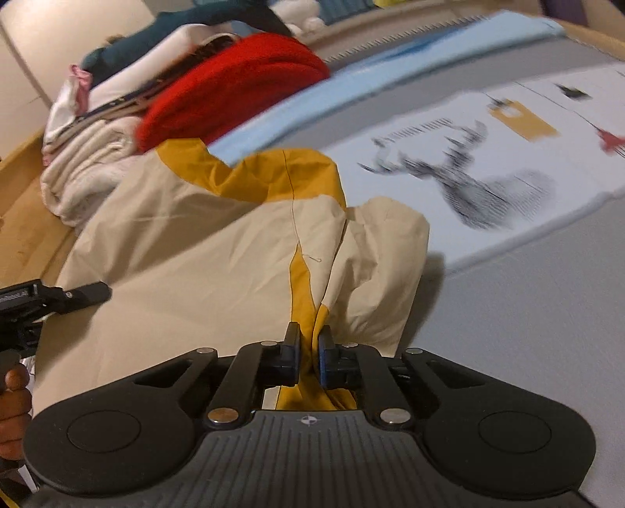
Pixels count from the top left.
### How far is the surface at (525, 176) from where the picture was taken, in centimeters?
23.3 centimeters or so.

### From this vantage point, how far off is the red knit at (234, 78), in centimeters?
Somewhere near 59.4 centimeters.

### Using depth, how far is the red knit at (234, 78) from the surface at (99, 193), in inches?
Somewhere around 24.1 inches.

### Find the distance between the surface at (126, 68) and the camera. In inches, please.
The surface at (126, 68) sits about 26.2 inches away.

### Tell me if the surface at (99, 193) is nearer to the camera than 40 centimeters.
nope

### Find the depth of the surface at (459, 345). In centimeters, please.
17.6 centimeters or so.

